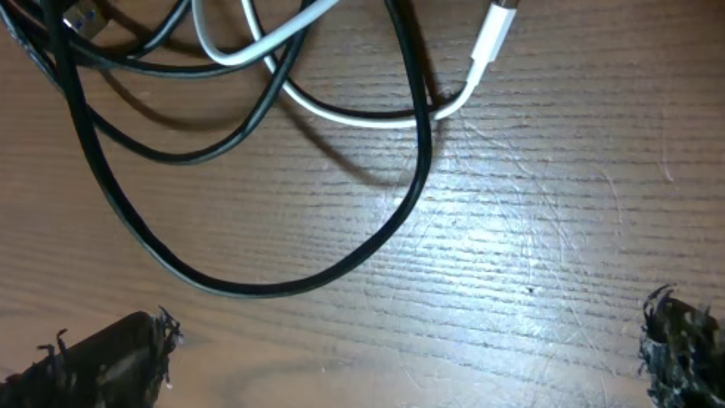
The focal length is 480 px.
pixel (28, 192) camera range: 0.247 metres
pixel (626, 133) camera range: 0.140 metres
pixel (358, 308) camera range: 0.209 metres
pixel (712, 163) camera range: 0.135 metres
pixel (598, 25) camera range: 0.129 metres
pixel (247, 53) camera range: 0.152 metres
